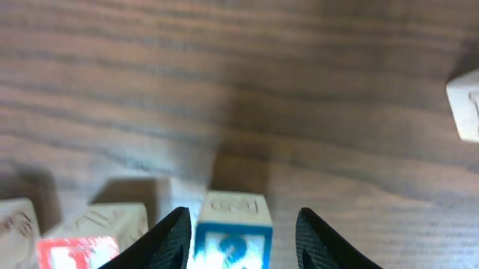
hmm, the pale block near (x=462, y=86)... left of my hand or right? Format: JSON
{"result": "right"}
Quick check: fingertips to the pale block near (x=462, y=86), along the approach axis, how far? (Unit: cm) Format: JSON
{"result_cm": 3.6}
